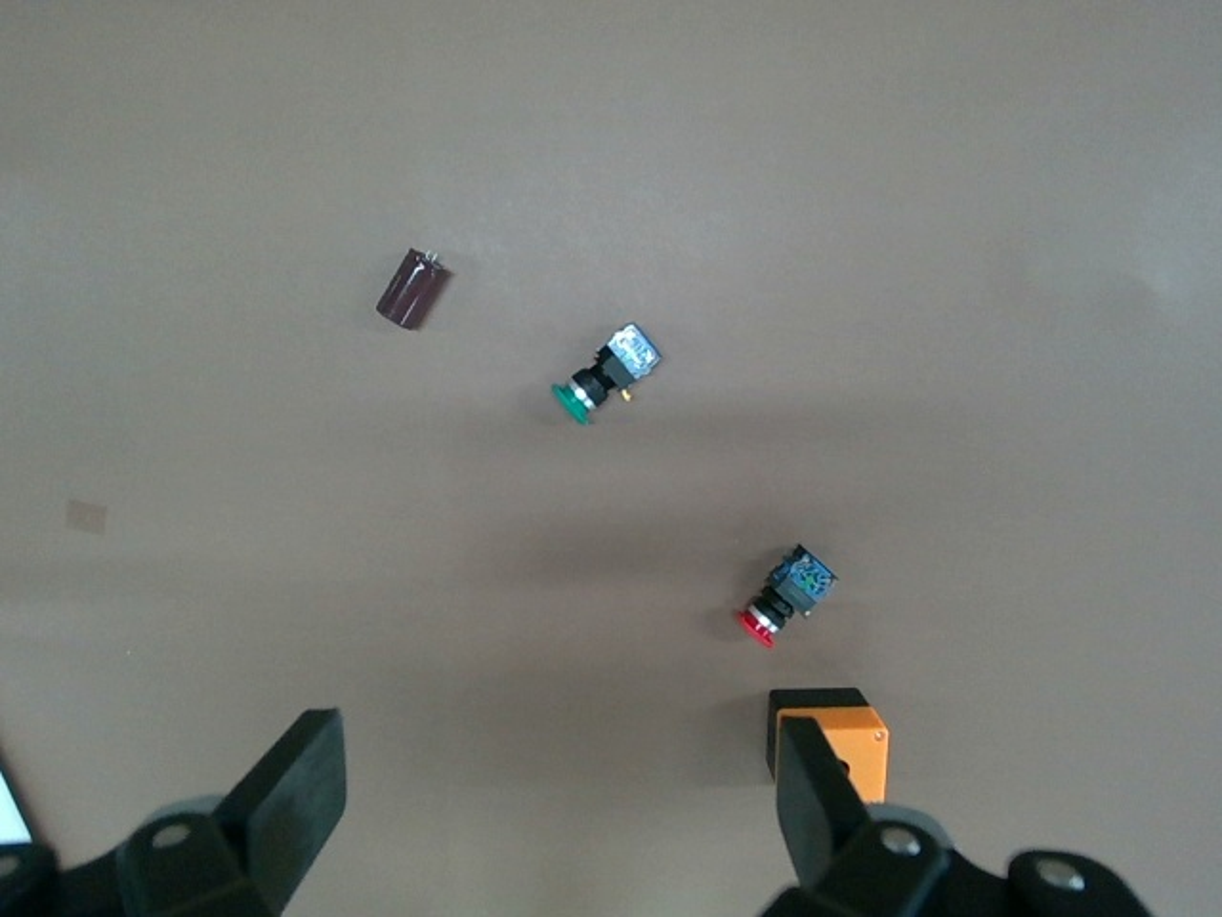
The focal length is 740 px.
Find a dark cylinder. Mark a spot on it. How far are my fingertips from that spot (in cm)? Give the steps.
Where the fingertips would meet: at (567, 730), depth ≈ 16.4 cm
Dark cylinder: at (411, 289), depth ≈ 52.0 cm
Forward = object depth − fingertip depth = 52.0 − 16.4 = 35.6 cm
Right of the fingertips ≈ -13.3 cm
Down from the fingertips ≈ -18.1 cm
Distance = √(forward² + right² + down²) = √(35.6² + (-13.3)² + (-18.1)²) = 42.1 cm
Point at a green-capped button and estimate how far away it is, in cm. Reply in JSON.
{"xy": [608, 373], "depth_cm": 53.2}
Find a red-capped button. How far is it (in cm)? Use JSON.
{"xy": [783, 597], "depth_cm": 56.7}
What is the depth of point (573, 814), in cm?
63.0
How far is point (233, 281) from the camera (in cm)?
54.0
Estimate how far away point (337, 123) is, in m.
0.519
